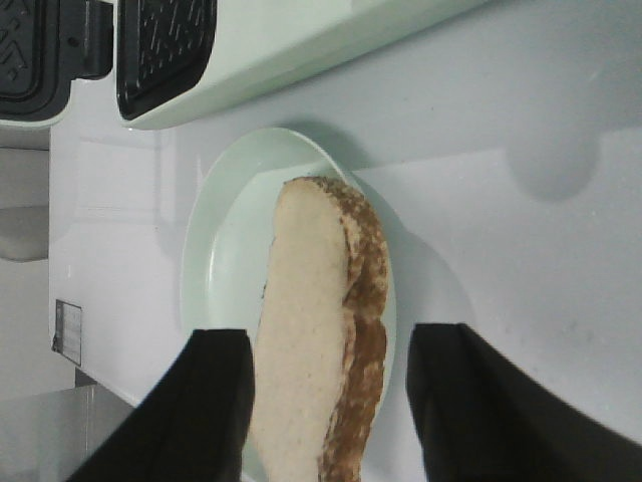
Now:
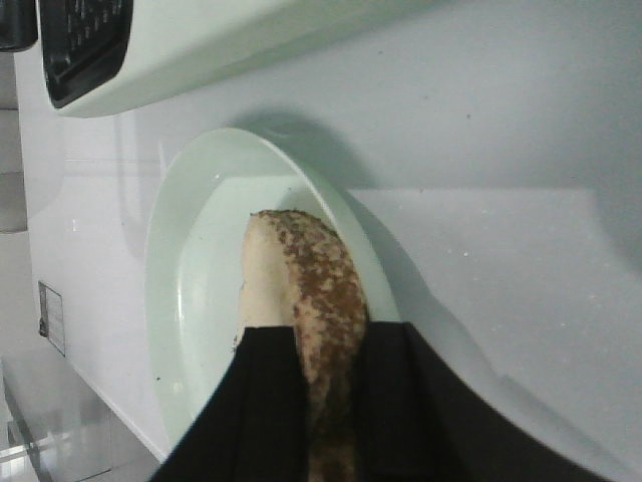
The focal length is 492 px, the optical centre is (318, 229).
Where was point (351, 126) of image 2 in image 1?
[355, 124]
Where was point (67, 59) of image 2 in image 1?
[137, 84]
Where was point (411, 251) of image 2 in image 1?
[397, 205]
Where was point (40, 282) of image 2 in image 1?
[58, 300]
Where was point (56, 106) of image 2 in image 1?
[127, 119]
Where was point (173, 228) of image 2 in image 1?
[209, 217]
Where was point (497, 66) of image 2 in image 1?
[450, 78]
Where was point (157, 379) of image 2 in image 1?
hidden
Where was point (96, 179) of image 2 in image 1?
[130, 195]
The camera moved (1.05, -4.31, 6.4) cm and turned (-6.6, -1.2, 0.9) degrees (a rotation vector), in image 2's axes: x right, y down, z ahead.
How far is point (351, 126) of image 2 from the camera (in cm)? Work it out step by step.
Same point in image 1: (355, 124)
Lens distortion: small
Corrected for the turn = (355, 124) rotated by (6.6, 1.2, -0.9) degrees = (365, 62)
Parallax in y = 62 - 126 = -64 px
Pixels from centre = 62 - 229 = -167 px
Depth = (focal length * move down - pixels from centre * move ahead) / parallax = (492 * (-4.31) - (-167) * 6.4) / (-64) = (-2120.52 - (-1068.8)) / (-64) = -1051.72 / (-64) = 16.4 cm
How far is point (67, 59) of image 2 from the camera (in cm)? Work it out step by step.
Same point in image 1: (137, 84)
Lens distortion: small
Corrected for the turn = (137, 84) rotated by (6.6, 1.2, -0.9) degrees = (139, 24)
Parallax in x = 139 - 67 = 72 px
Pixels from centre = 139 - 318 = -179 px
Depth = (focal length * move right - pixels from centre * move ahead) / parallax = (492 * 1.05 - (-179) * 6.4) / 72 = (516.6 - (-1145.6)) / 72 = 1662.2 / 72 = 23.1 cm
